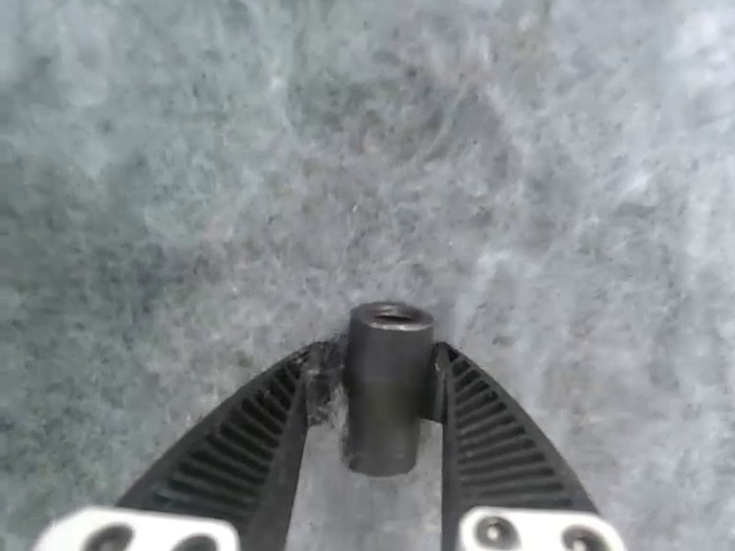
> How far off is the dark sleeve at [389, 385] from the point at [641, 75]?
a: 0.097 m b: 0.065 m
a: 0.097 m
> I'd like the distance from the camera to the dark sleeve at [389, 385].
a: 0.079 m b: 0.115 m c: 0.055 m d: 0.038 m
b: 0.115 m
> How far away does the point at [526, 380] sit from the point where this was shot?
a: 0.258 m b: 0.138 m
b: 0.138 m
> Identify whichever of the point at [142, 111] and the point at [414, 472] lies farther from the camera.
a: the point at [414, 472] b: the point at [142, 111]
a: the point at [414, 472]
> Between the point at [414, 472] and the point at [619, 209], how far is it?
a: 0.145 m b: 0.086 m
b: 0.086 m
> Estimate the distance between the camera and the point at [641, 75].
a: 0.068 m b: 0.127 m
b: 0.127 m
